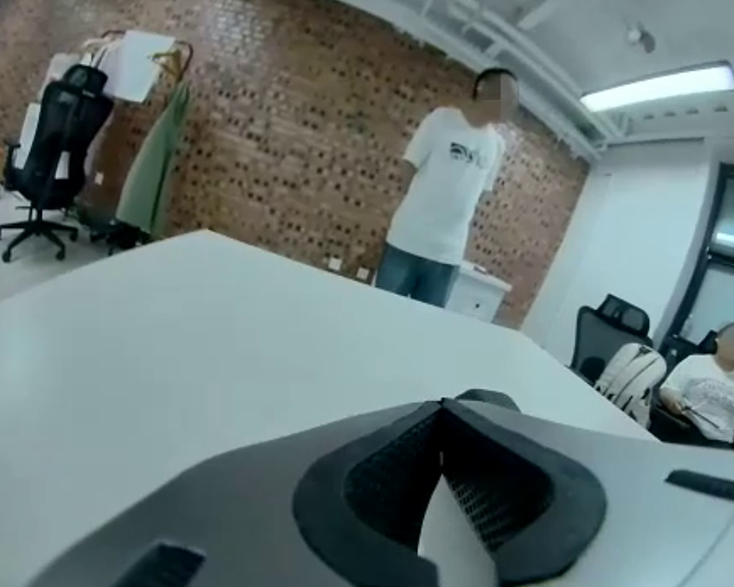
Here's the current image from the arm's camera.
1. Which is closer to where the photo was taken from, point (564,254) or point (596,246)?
Point (596,246)
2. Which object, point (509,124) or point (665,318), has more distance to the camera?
Point (509,124)
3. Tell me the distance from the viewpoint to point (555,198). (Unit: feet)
Roughly 6.7 feet
